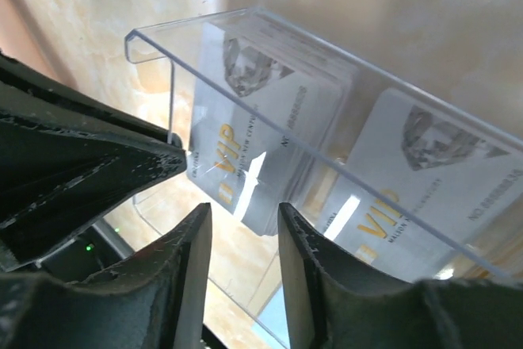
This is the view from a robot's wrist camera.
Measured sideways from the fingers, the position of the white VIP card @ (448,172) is 7.2 cm right.
